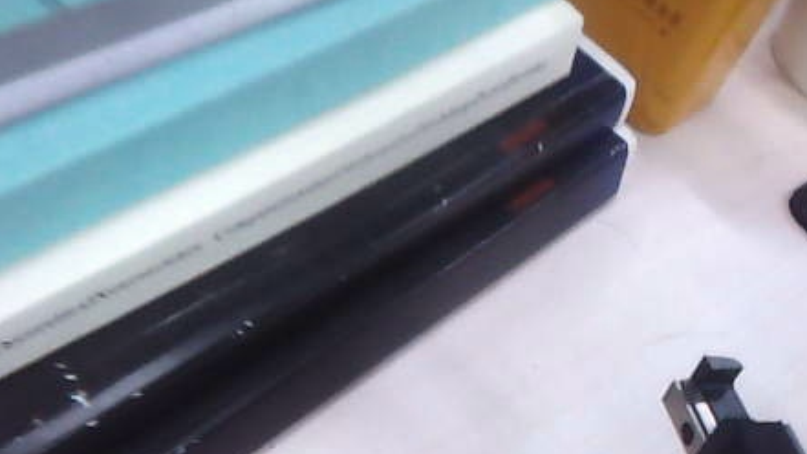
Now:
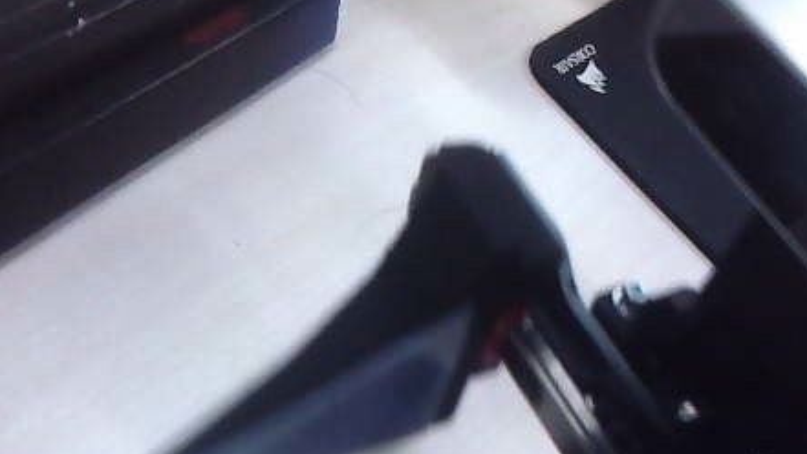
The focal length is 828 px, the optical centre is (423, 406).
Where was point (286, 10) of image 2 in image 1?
[585, 176]
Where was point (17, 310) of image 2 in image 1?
[372, 415]
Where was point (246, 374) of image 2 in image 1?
out of view
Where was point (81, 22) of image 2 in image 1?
[444, 201]
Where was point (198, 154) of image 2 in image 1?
[505, 292]
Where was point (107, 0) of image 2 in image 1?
[461, 184]
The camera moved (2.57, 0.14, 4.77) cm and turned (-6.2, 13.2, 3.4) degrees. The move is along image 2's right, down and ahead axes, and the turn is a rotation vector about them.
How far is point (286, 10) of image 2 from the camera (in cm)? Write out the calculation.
In image 1: (585, 176)
Lens distortion: small
Without the rotation = (585, 176) rotated by (6.2, -13.2, -3.4) degrees = (378, 77)
Shift in x = 378 − 286 = 92 px
Pixels from centre = 378 − 423 = -45 px
Depth = (focal length × move right − pixels from centre × move ahead) ÷ shift = (828 × 2.57 − (-45) × 4.77) ÷ 92 = (2127.96 − (-214.65)) ÷ 92 = 2342.61 ÷ 92 = 25.5 cm
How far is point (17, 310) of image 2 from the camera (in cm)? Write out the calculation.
In image 1: (372, 415)
Lens distortion: small
Without the rotation = (372, 415) rotated by (6.2, -13.2, -3.4) degrees = (171, 332)
Shift in x = 171 − 17 = 154 px
Pixels from centre = 171 − 423 = -252 px
Depth = (focal length × move right − pixels from centre × move ahead) ÷ shift = (828 × 2.57 − (-252) × 4.77) ÷ 154 = (2127.96 − (-1202.04)) ÷ 154 = 3330 ÷ 154 = 21.6 cm
